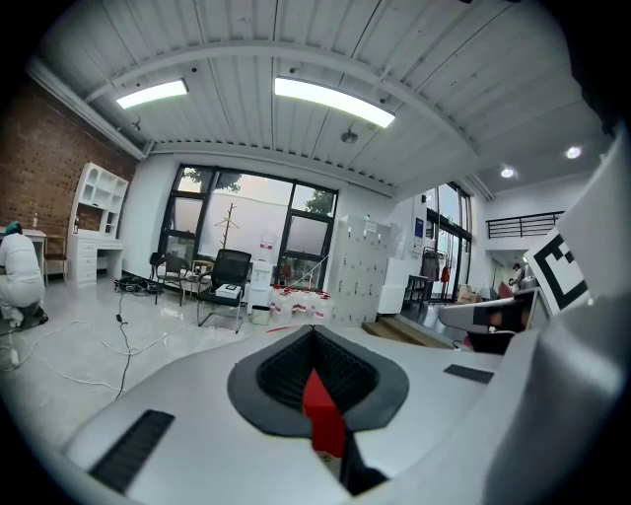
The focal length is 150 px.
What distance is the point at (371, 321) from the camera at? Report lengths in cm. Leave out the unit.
234
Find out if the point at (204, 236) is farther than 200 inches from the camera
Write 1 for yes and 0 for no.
0
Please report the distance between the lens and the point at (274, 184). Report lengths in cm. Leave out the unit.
273
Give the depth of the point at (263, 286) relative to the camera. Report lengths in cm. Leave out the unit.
213
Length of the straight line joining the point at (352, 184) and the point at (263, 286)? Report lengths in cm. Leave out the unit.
250
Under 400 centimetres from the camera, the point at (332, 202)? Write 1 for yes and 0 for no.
1
